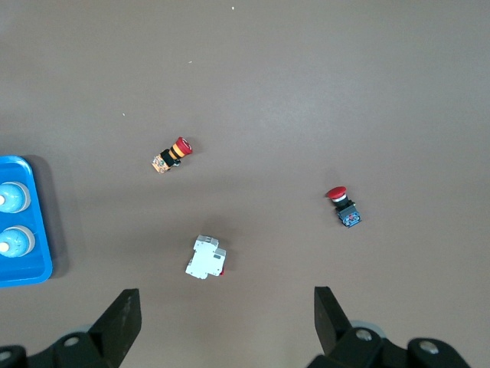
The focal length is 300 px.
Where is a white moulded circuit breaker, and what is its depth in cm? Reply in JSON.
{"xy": [208, 260], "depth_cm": 58.9}
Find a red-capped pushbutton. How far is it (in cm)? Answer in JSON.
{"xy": [335, 195], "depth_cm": 57.4}
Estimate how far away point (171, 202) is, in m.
0.61
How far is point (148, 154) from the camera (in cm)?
59.4
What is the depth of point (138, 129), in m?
0.59
